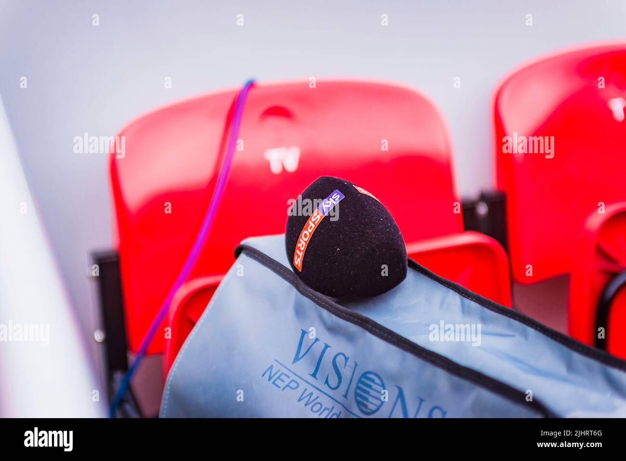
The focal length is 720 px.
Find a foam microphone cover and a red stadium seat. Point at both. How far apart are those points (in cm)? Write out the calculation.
Foam microphone cover: at (344, 241), depth ≈ 64.7 cm
Red stadium seat: at (273, 177), depth ≈ 90.3 cm
Offset in the image plane ≈ 10.9 cm
Depth offset = 90.3 - 64.7 = 25.6 cm
Total distance = √(offset in the image plane² + depth offset²) = √(10.9² + 25.6²) = 27.8 cm
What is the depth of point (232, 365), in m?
0.67
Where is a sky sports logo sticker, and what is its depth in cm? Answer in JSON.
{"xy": [314, 225], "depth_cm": 65.7}
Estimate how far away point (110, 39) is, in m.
1.01
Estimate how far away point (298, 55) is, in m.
1.09
